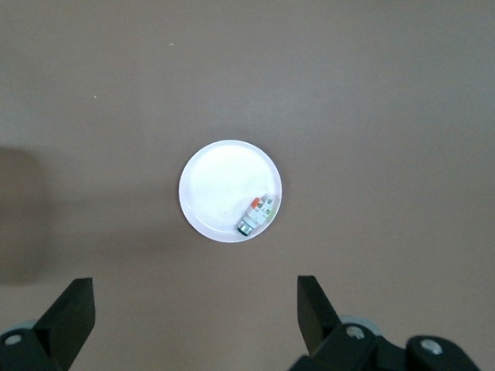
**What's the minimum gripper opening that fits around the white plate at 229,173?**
It's about 185mm across.

